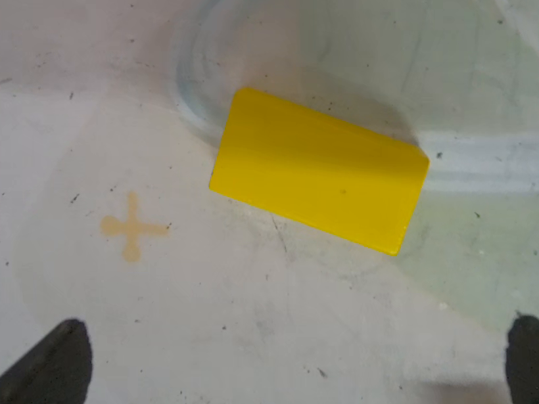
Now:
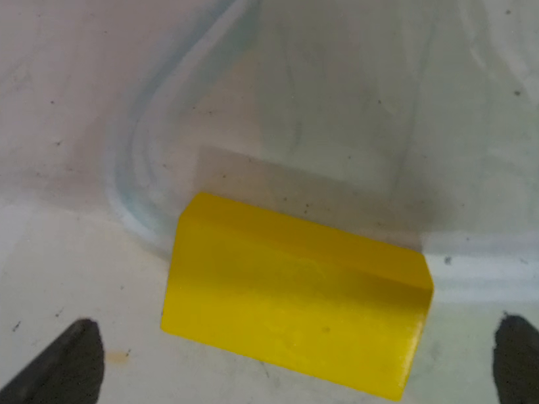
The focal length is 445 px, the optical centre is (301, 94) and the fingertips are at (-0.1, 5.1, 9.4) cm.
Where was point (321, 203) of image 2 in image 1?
[342, 102]
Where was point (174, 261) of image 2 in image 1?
[223, 140]
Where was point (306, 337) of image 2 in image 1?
[326, 199]
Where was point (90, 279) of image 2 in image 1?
[144, 159]
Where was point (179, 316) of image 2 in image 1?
[225, 178]
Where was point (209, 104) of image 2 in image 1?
[260, 15]
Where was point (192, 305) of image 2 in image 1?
[236, 170]
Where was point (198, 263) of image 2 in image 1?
[246, 133]
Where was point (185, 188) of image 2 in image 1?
[233, 84]
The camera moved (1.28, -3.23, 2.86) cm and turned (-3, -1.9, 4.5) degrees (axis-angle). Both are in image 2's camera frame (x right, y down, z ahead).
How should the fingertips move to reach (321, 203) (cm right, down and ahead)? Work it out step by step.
In image 1: (342, 102)
Lens distortion: small
Without the rotation = (342, 102) rotated by (3, 1.9, -4.5) degrees = (357, 75)
Disparity in y = 75 - 203 = -128 px
Pixels from centre = 75 - 94 = -19 px
Depth = (focal length × move down - pixels from centre × move ahead) / disparity = (445 × (-3.23) - (-19) × 2.86) / (-128) = (-1437.35 - (-54.34)) / (-128) = -1383.01 / (-128) = 10.8 cm
Right of the camera ≈ 0.5 cm
Down from the camera ≈ 2.5 cm
From the fingertips = (right, down, depth) - fingertips = (0.5, 2.5, 10.8) - (-0.1, 5.1, 9.4) = (0.6, -2.6, 1.4) cm
Would the fingertips close on that exact spot? no
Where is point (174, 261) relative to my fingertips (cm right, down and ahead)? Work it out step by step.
In image 1: (223, 140)
Lens distortion: small
Without the rotation = (223, 140) rotated by (3, 1.9, -4.5) degrees = (241, 122)
Disparity in y = 122 - 261 = -139 px
Pixels from centre = 122 - 94 = 28 px
Depth = (focal length × move down - pixels from centre × move ahead) / disparity = (445 × (-3.23) - 28 × 2.86) / (-139) = (-1437.35 - 80.08) / (-139) = -1517.43 / (-139) = 10.9 cm
Right of the camera ≈ -3.1 cm
Down from the camera ≈ 3.9 cm
From the fingertips = (right, down, depth) - fingertips = (-3.1, 3.9, 10.9) - (-0.1, 5.1, 9.4) = (-3.0, -1.2, 1.5) cm
Would the fingertips close on that exact spot? no
